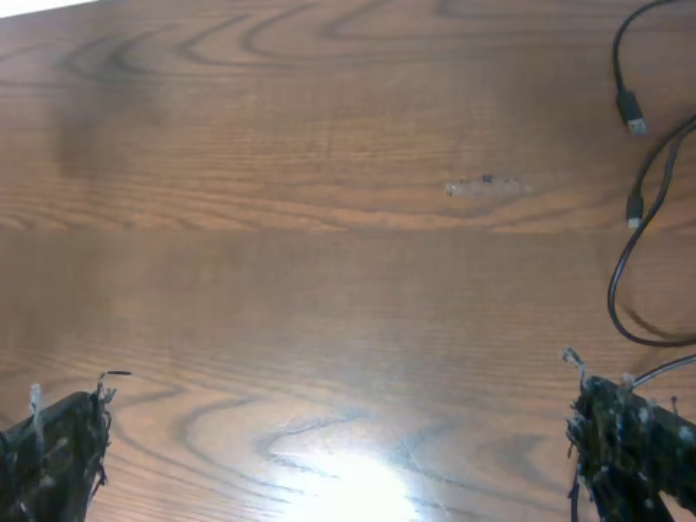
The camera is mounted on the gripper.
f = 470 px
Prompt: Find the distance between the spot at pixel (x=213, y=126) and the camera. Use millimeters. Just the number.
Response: 568

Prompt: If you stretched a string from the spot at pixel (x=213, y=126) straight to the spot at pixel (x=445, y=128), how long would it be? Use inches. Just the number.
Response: 11

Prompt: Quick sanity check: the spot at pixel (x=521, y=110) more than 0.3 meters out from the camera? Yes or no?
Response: yes

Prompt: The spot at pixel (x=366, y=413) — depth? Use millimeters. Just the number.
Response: 452

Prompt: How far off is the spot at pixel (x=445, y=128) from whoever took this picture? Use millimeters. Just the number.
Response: 493

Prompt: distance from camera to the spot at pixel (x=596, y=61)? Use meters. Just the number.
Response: 0.47

